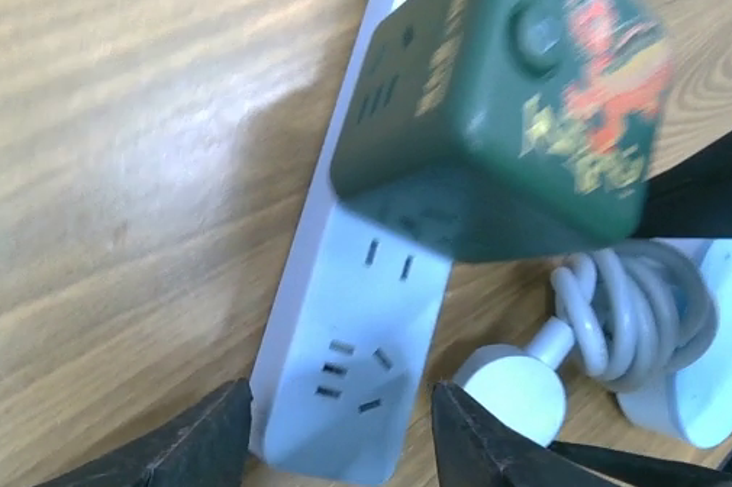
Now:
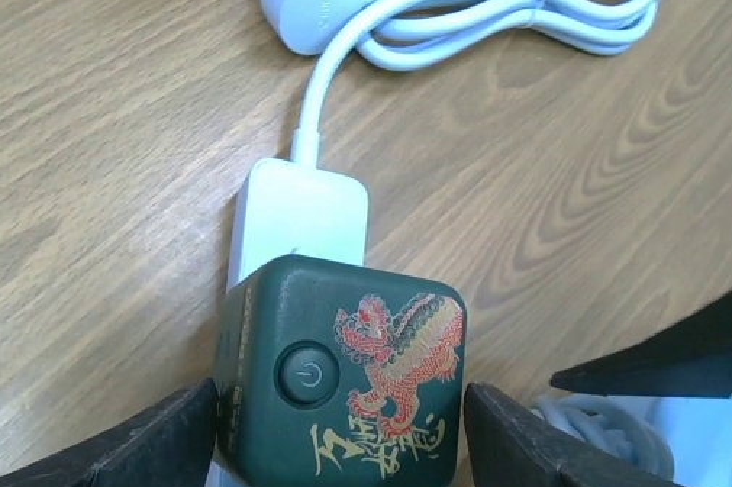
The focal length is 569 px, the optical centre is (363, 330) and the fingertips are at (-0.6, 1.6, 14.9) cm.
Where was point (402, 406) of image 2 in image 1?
[609, 123]
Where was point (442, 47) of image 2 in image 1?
out of view
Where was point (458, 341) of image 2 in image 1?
[664, 87]
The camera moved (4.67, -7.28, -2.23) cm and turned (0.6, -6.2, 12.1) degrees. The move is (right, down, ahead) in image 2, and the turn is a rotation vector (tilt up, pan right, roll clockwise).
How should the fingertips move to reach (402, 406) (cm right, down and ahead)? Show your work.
Match in image 1: (609, 123)
Lens distortion: small
With the camera's turn undone = (609, 123) rotated by (-0.6, 6.2, -12.1) degrees = (632, 64)
Disparity in y = 64 - 406 = -342 px
Pixels from centre = 64 - 330 = -266 px
Depth = (focal length * move down - pixels from centre * move ahead) / disparity = (569 * (-7.28) - (-266) * (-2.23)) / (-342) = (-4142.32 - 593.18) / (-342) = -4735.5 / (-342) = 13.8 cm
Right of the camera = (x - centre x) * depth / focal length = (402 - 363) * 13.8 / 569 = 0.9 cm
Down from the camera = (y - centre y) * depth / focal length = (406 - 330) * 13.8 / 569 = 1.8 cm
Offset = (right, down, depth) - fingertips = (0.9, 1.8, 13.8) - (-0.6, 1.6, 14.9) = (1.5, 0.2, -1.1) cm
Is that point where the fingertips would close? yes
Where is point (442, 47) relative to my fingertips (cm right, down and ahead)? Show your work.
Match in image 1: out of view, so can't triangulate
Estimated depth ≈ 24.1 cm
Right of the camera = (x - centre x) * depth / focal length = (442 - 363) * 24.1 / 569 = 3.3 cm
Down from the camera = (y - centre y) * depth / focal length = (47 - 330) * 24.1 / 569 = -12.0 cm
Offset = (right, down, depth) - fingertips = (3.3, -12.0, 24.1) - (-0.6, 1.6, 14.9) = (3.9, -13.6, 9.2) cm
Is that point where the fingertips would close? no
